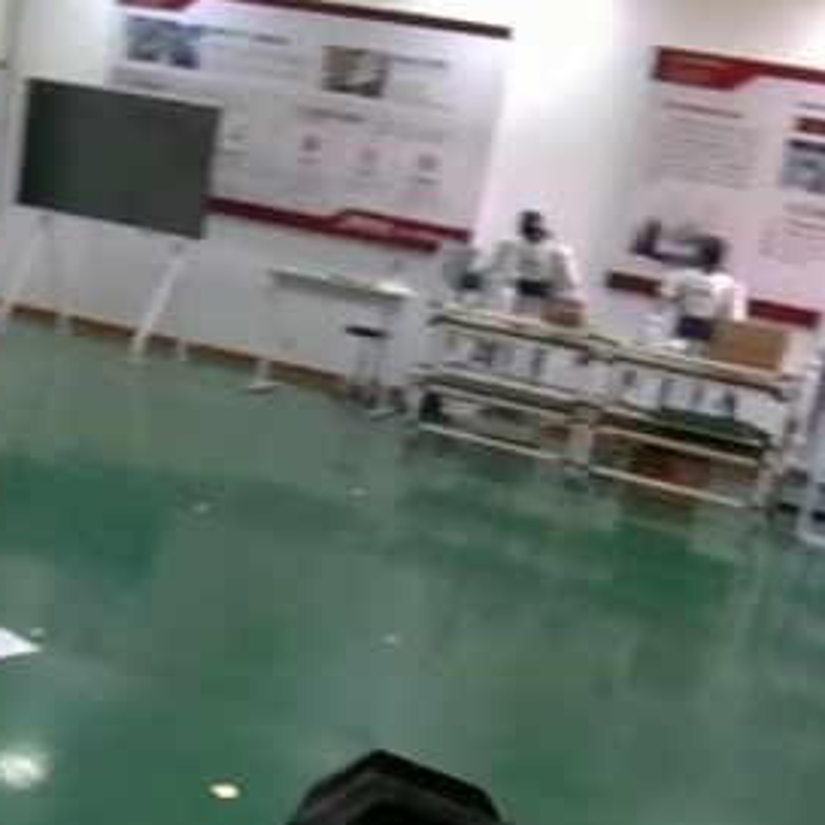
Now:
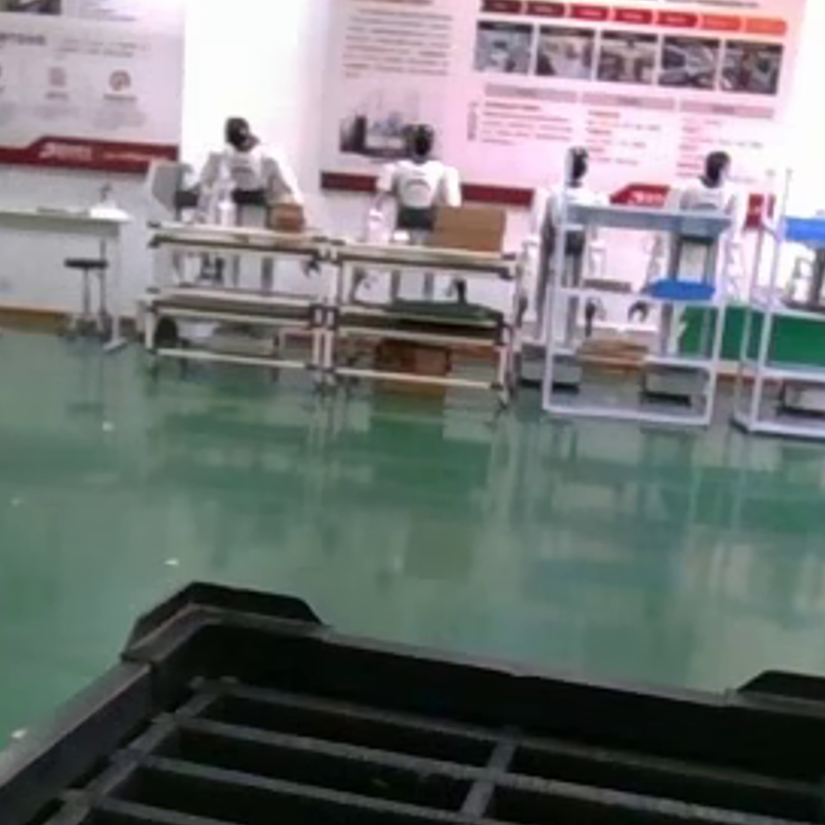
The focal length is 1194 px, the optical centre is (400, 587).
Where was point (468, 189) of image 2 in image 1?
[754, 304]
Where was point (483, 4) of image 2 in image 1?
[798, 123]
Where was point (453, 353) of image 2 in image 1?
[712, 466]
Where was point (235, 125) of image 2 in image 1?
[529, 218]
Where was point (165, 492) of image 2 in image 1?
[401, 566]
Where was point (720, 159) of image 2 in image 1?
out of view
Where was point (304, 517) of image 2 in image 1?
[534, 608]
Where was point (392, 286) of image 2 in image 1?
[661, 392]
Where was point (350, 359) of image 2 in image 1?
[606, 458]
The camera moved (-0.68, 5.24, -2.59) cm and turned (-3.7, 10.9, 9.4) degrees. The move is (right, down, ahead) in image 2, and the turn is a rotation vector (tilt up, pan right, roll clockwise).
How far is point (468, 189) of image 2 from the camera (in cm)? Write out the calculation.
Same point in image 1: (754, 304)
Lens distortion: small
With the camera's turn undone = (754, 304) rotated by (3.7, -10.9, -9.4) degrees = (467, 197)
Parallax in y = 197 − 189 = 8 px, too small to triangulate
Depth ≈ 632.3 cm
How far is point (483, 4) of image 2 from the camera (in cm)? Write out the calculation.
Same point in image 1: (798, 123)
Lens distortion: small
With the camera's turn undone = (798, 123) rotated by (3.7, -10.9, -9.4) degrees = (481, 11)
Parallax in y = 11 − 4 = 7 px, too small to triangulate
Depth ≈ 607.5 cm
